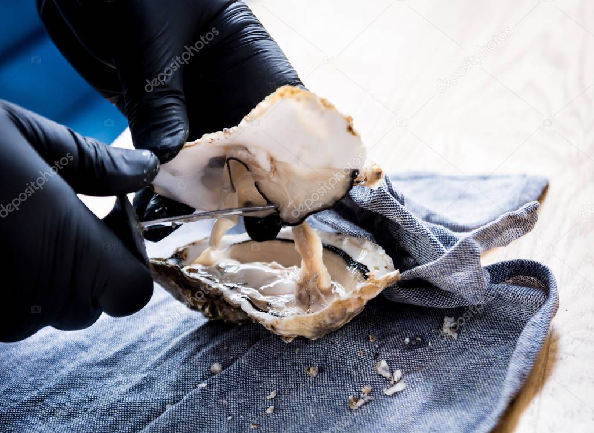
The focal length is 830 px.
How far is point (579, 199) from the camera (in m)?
0.349
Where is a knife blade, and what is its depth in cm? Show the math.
Location: (203, 216)
Edges: (140, 226), (275, 206)
Span in pixels = √((275 - 140)² + (226 - 206)²) = 136 px
True span ≈ 5.0 cm
Distance = focal length × true span / span in pixels = 830 × 5.0 / 136 = 30.5 cm
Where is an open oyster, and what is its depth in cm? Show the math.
Location: (298, 186)
Edges: (271, 96), (286, 339)
Span in pixels = √((286 - 271)² + (339 - 96)²) = 243 px
True span ≈ 9.5 cm
Distance = focal length × true span / span in pixels = 830 × 9.5 / 243 = 32.4 cm
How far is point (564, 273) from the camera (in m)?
0.312
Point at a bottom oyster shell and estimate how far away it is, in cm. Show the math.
Location: (273, 282)
Edges: (155, 278), (394, 282)
Span in pixels = √((394 - 155)² + (282 - 278)²) = 239 px
True span ≈ 9.6 cm
Distance = focal length × true span / span in pixels = 830 × 9.6 / 239 = 33.3 cm
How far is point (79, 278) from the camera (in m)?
0.279
